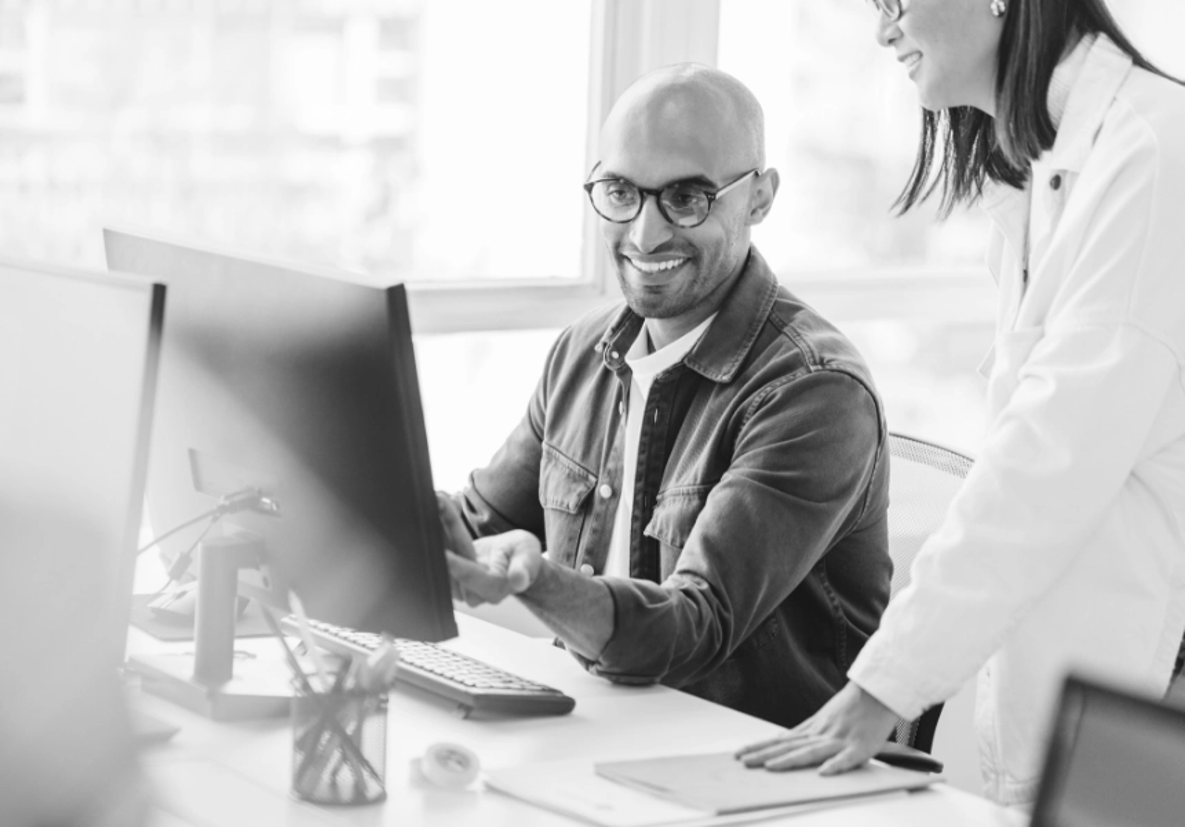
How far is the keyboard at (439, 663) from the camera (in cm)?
297.6
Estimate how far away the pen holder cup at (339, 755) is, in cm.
266.5
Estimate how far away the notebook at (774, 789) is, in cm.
273.2
